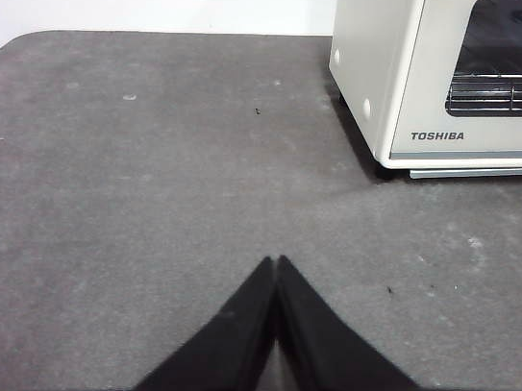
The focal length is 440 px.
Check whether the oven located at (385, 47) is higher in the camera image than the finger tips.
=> yes
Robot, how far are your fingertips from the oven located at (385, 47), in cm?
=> 24.3
